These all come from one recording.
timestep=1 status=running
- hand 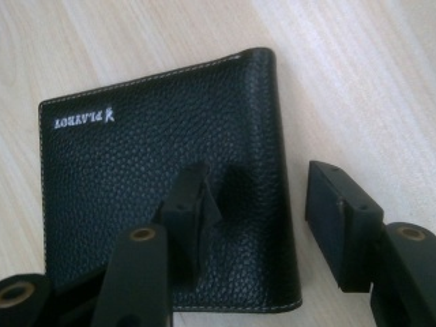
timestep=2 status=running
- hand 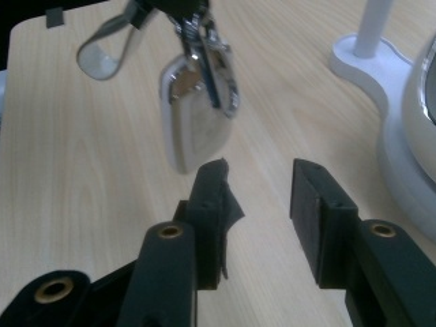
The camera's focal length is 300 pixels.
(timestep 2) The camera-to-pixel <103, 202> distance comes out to 8 inches.
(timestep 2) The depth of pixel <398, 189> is 7 inches.
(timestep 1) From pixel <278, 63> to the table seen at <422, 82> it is 2 inches.
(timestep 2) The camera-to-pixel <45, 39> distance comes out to 13 inches.
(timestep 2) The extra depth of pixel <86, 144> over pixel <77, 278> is 7 inches.
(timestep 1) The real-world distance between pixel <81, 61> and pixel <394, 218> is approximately 6 inches.
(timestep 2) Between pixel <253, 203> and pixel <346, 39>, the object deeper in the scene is pixel <346, 39>.
